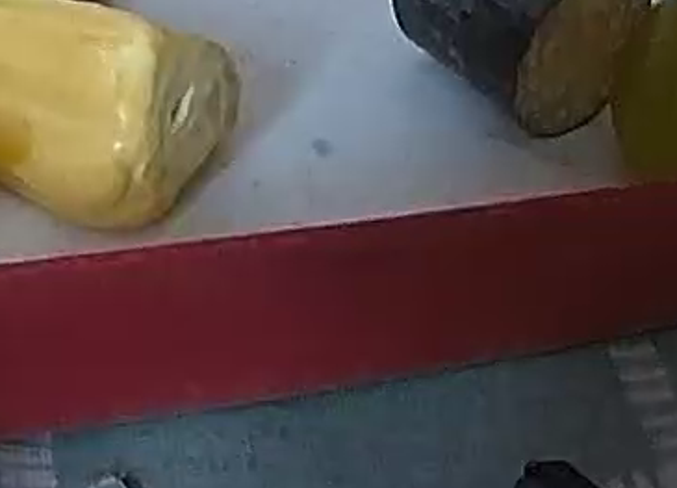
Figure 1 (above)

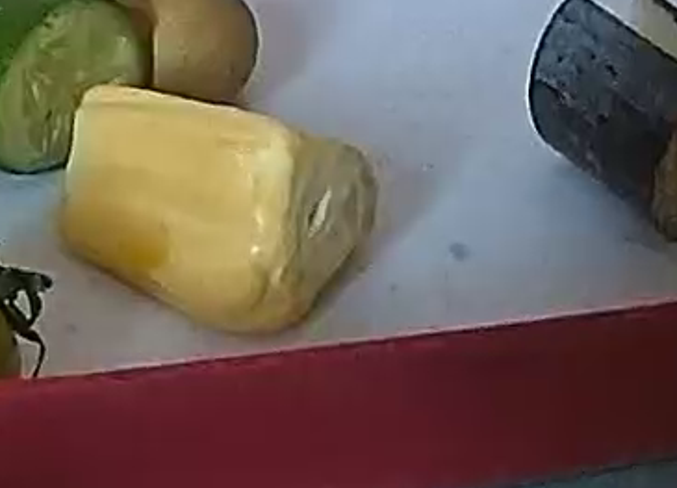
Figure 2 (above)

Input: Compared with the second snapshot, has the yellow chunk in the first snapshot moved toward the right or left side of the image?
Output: Left.
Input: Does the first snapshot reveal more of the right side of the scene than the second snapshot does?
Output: Yes.
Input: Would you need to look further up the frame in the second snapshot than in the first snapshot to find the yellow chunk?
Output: No.
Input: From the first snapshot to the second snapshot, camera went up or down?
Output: Up.
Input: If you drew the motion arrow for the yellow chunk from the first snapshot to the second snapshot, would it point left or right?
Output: Right.
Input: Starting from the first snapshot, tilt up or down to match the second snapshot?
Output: Up.
